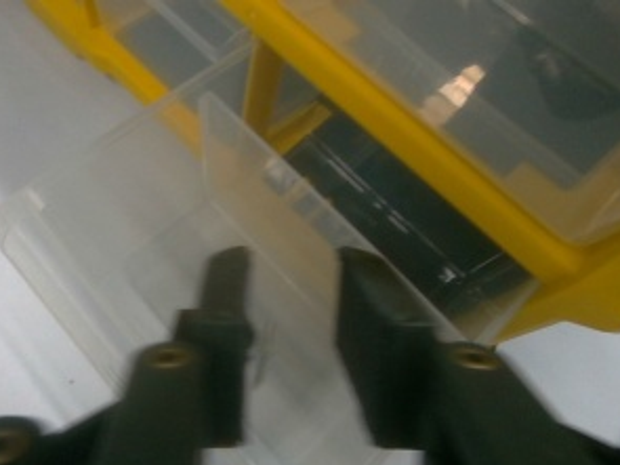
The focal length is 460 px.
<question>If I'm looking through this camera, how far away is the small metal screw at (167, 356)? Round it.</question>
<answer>8 cm</answer>
